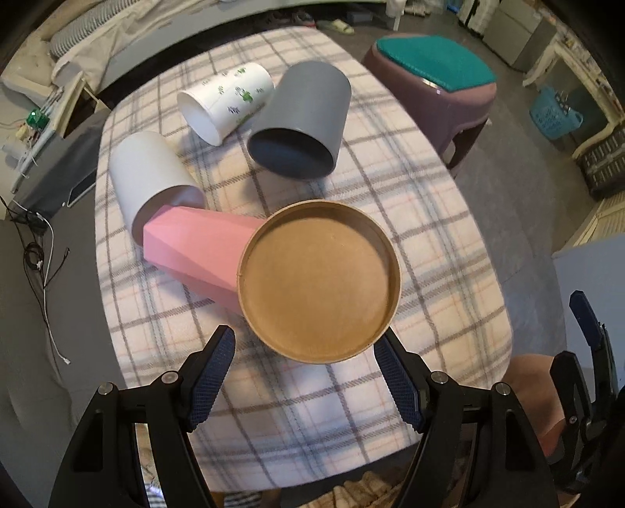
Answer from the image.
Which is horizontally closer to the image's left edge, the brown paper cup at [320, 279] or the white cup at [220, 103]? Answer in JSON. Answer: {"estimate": "the white cup"}
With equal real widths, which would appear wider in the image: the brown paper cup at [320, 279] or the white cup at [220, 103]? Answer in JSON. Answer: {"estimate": "the brown paper cup"}
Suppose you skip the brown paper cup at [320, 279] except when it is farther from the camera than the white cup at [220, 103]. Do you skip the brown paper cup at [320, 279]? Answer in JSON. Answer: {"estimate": "yes"}
